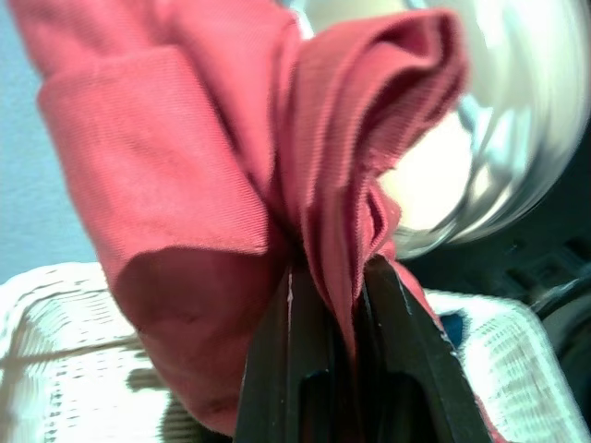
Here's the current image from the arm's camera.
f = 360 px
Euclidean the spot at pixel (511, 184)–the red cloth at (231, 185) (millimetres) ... 250
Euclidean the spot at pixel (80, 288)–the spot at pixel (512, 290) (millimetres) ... 357
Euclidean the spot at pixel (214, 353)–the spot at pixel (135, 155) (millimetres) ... 65
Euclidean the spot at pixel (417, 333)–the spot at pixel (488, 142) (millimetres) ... 229
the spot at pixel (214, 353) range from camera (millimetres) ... 115
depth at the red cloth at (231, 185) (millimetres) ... 94
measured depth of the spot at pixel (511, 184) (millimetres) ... 269
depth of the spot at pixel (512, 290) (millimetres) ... 337
